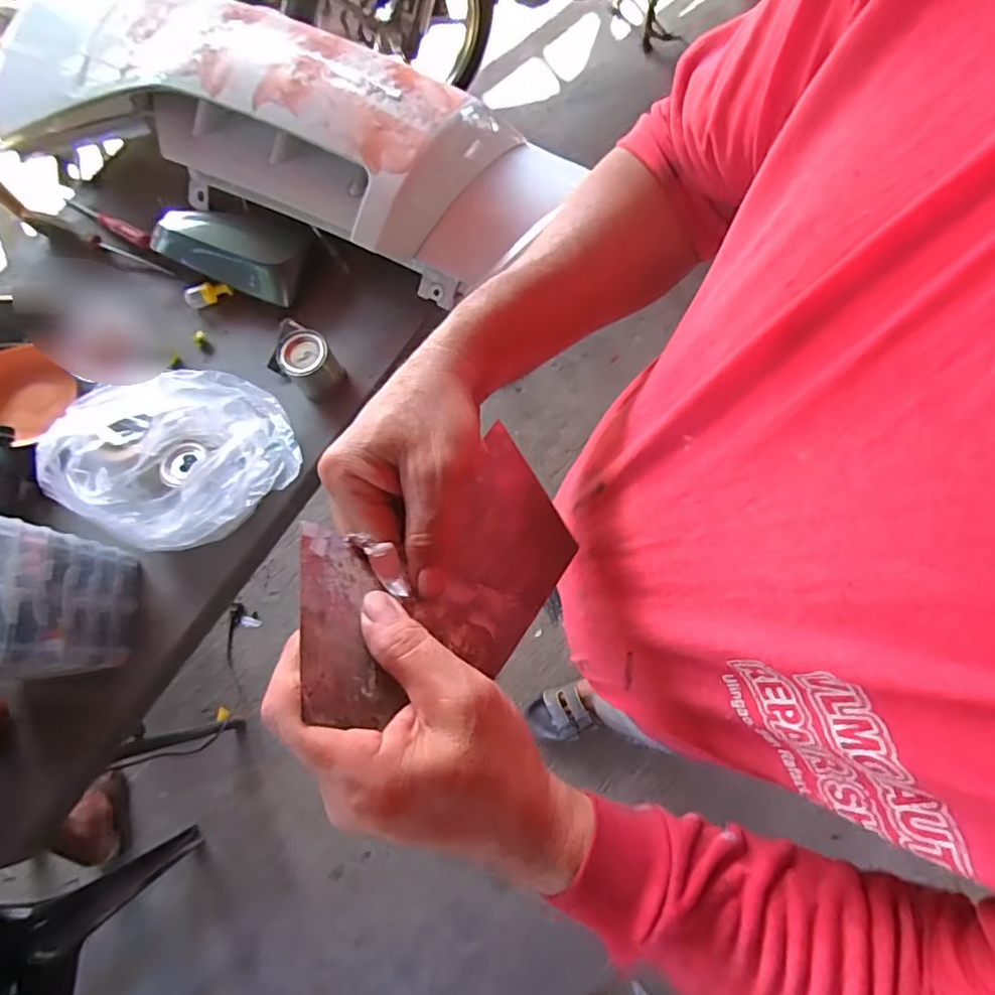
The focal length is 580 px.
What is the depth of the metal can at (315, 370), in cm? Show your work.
Edges: (286, 338), (337, 389)
True size ≈ 9.8 cm
Size in the image = √((337 − 286)² + (389 − 338)²) = 72 px
Depth = focal length × true size ÷ size in the image = 580 × 9.8 ÷ 72 = 78.9 cm
